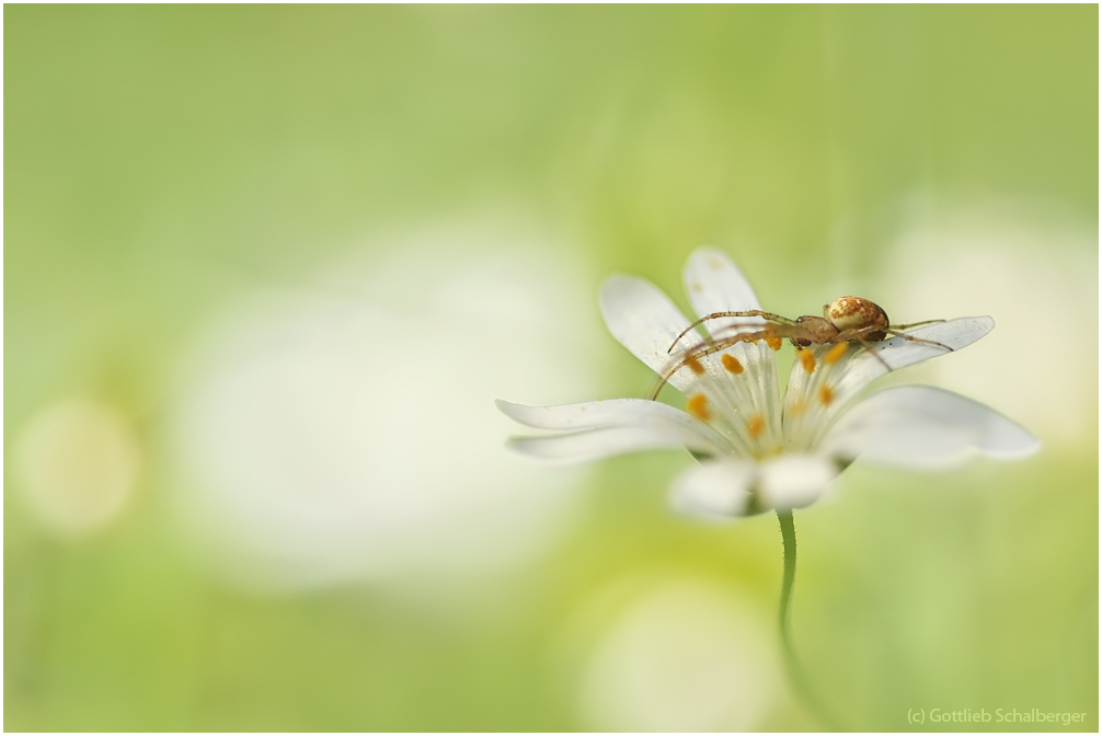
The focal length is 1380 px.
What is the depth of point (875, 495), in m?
0.085
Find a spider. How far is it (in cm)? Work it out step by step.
Location: (800, 332)
Opposite edges: (670, 347), (943, 321)
Apparent size = sqrt((943 - 670)**2 + (347 - 321)**2) = 274 px
Actual size ~ 1.2 cm
Depth = focal length * actual size / apparent size = 1380 * 1.2 / 274 = 6.0 cm
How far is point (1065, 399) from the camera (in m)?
0.087
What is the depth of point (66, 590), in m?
0.086
